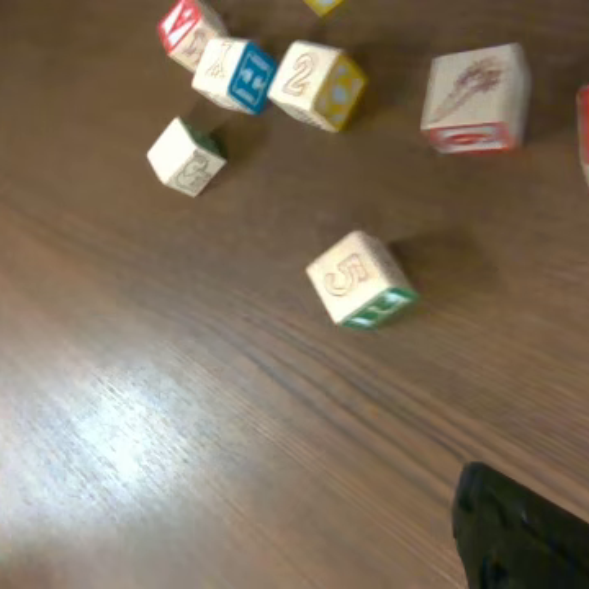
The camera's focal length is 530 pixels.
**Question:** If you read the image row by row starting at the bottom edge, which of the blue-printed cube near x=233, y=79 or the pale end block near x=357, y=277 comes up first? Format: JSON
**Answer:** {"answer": "the pale end block"}

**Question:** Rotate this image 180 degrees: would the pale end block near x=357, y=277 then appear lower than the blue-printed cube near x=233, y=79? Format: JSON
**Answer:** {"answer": "no"}

